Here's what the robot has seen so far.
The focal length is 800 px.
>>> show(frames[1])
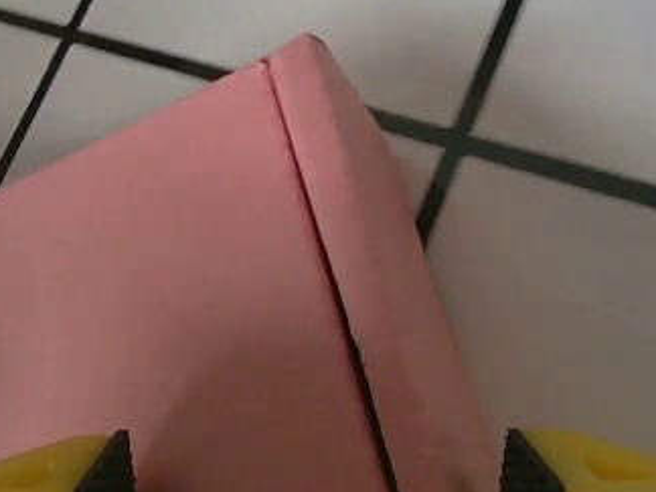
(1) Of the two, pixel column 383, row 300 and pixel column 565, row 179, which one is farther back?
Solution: Pixel column 565, row 179.
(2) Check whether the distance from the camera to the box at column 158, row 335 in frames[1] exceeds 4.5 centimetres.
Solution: Yes.
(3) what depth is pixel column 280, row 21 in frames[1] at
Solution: 16.1 centimetres.
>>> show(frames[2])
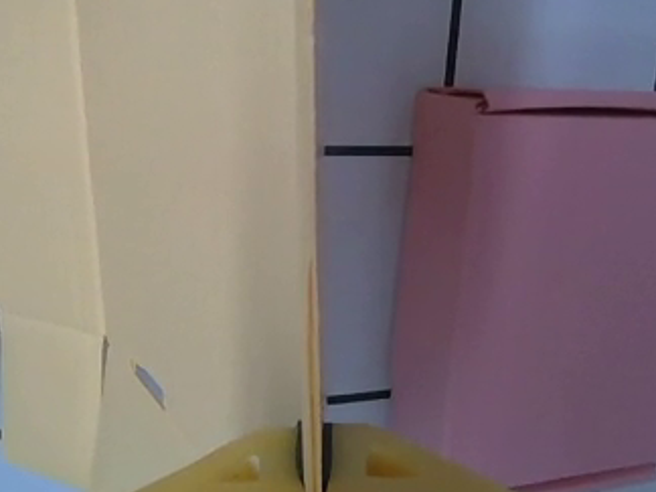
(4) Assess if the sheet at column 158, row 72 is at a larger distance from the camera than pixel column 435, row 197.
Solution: No.
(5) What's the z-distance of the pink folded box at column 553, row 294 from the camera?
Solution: 29.2 centimetres.
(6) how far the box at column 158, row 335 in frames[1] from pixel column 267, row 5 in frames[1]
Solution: 8.6 centimetres.
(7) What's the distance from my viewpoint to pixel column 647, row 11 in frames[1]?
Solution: 13.3 centimetres.
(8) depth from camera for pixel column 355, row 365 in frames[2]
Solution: 32.1 centimetres.
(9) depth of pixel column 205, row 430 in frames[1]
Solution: 10.0 centimetres.
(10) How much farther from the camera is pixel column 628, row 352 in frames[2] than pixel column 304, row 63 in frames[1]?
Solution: 20.6 centimetres.
